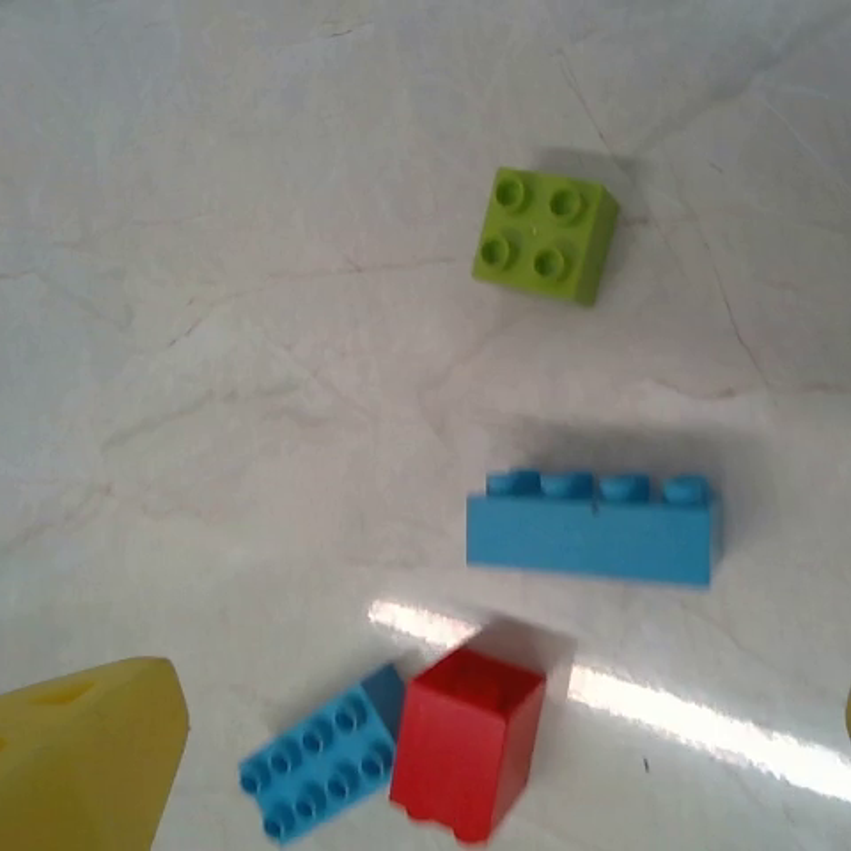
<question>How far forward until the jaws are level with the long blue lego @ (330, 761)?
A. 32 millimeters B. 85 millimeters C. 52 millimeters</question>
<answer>B</answer>
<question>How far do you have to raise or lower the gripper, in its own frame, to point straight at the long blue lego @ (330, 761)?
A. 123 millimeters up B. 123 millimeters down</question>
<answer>B</answer>
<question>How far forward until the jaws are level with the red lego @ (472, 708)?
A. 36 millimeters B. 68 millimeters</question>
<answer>B</answer>
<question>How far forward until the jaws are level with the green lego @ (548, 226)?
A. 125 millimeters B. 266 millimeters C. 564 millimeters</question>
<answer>A</answer>
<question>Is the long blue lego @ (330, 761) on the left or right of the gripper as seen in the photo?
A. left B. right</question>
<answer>A</answer>
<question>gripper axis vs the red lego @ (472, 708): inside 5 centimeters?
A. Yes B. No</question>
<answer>B</answer>
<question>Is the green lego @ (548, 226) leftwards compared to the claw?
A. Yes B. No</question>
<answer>B</answer>
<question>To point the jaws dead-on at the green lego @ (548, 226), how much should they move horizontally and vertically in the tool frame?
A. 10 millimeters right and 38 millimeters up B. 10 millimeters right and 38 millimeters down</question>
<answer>A</answer>
